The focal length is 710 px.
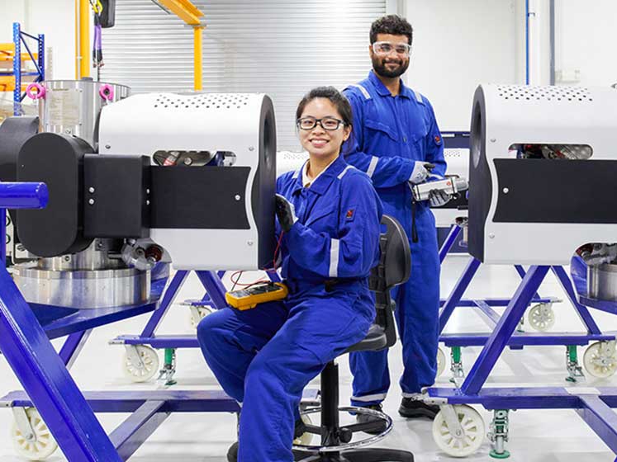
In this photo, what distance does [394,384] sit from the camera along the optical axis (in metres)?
3.53

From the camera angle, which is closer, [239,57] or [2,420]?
[2,420]

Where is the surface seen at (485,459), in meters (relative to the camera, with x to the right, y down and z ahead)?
(0.61, 0.80, 2.44)

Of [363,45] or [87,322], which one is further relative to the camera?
[363,45]

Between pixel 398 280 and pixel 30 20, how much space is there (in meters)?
10.6

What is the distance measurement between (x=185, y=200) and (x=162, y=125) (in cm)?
22

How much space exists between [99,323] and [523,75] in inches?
345

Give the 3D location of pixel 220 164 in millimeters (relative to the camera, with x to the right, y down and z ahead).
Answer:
(-269, -204, 2229)

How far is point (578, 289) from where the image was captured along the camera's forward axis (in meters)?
2.53

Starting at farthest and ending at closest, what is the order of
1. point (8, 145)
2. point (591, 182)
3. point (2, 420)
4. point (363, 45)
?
point (363, 45), point (2, 420), point (8, 145), point (591, 182)

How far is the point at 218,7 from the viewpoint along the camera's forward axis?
35.5 ft

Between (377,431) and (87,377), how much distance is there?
6.53ft

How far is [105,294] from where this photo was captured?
239cm

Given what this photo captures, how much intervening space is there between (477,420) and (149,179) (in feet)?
4.52

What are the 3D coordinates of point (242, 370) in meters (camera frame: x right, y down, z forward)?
(-0.18, 0.39, 2.00)

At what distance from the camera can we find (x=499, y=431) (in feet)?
8.01

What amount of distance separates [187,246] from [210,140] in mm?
308

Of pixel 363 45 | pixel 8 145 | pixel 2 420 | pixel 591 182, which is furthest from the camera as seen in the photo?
pixel 363 45

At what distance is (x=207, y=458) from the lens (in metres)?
2.53

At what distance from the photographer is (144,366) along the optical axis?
3697 mm

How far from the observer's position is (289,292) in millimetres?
2126

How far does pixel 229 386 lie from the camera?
2025 millimetres

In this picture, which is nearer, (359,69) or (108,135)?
(108,135)
